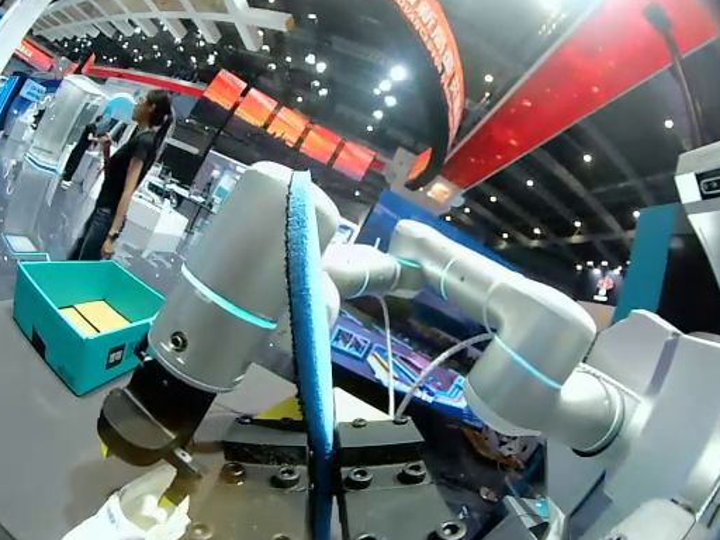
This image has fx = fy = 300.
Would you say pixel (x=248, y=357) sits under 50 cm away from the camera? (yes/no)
Yes.
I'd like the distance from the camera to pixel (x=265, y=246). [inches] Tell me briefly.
In this image, the depth of pixel (x=265, y=246) is roughly 7.8 in.
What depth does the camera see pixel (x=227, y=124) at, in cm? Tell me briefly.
Pixel (x=227, y=124) lies at roughly 587.6 cm from the camera.
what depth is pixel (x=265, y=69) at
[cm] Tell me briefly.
Along the camera's viewing axis, pixel (x=265, y=69) is 558.7 cm out.
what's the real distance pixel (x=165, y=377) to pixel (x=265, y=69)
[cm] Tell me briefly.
Taking depth into account, pixel (x=165, y=377) and pixel (x=265, y=69) are 749.9 cm apart.
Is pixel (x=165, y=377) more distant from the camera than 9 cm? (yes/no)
Yes.
